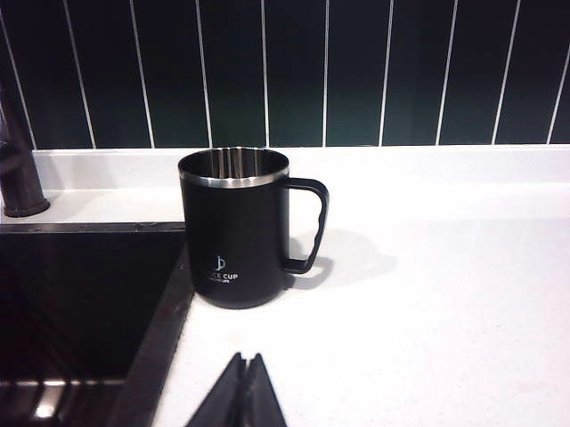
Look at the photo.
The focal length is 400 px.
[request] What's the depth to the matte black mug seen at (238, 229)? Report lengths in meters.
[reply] 0.29 meters.
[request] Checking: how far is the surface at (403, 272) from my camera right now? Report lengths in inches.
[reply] 14 inches.
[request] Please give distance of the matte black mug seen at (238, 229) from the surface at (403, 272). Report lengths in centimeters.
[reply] 17 centimeters.
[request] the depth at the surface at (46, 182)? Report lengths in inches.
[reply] 22 inches.
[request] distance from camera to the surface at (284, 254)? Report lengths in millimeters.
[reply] 321 millimeters.
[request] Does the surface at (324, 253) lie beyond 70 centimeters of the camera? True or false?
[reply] False.
